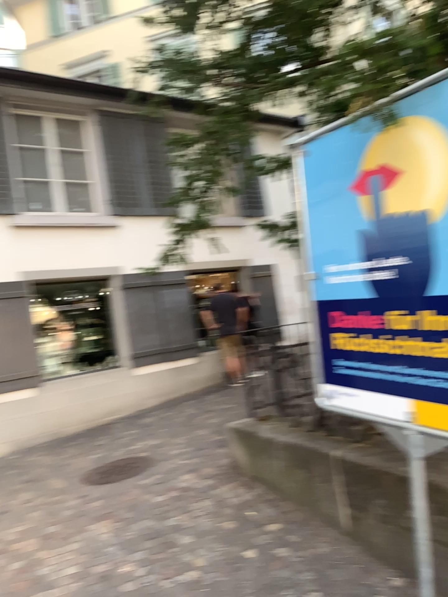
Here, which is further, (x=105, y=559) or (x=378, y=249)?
(x=105, y=559)

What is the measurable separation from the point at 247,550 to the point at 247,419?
1.61 meters

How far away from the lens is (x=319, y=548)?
3.03m

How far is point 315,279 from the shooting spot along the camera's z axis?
7.61ft

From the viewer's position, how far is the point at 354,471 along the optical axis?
9.87 ft

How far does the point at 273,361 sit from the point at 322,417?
25.2 inches

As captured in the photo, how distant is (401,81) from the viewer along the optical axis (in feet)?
5.62

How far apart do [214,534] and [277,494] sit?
657 millimetres

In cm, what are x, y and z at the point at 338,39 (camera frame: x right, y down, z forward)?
(78, -176, 342)

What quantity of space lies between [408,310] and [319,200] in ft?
2.16

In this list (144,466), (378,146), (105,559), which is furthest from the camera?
(144,466)

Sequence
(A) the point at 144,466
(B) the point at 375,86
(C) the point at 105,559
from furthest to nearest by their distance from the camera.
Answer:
1. (A) the point at 144,466
2. (C) the point at 105,559
3. (B) the point at 375,86

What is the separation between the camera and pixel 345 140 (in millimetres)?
2084

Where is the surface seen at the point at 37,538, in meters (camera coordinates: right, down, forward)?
(-1.37, 1.76, 3.63)

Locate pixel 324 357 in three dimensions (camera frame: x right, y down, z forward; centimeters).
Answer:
(46, 28, 233)

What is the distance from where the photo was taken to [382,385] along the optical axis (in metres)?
2.04

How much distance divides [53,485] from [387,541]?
3.19 metres

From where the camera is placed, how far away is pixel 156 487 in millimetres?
4246

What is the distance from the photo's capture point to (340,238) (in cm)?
216

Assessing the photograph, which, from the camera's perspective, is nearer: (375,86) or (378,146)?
(375,86)

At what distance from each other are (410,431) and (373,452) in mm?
1176

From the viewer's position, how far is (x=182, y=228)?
10.9 ft
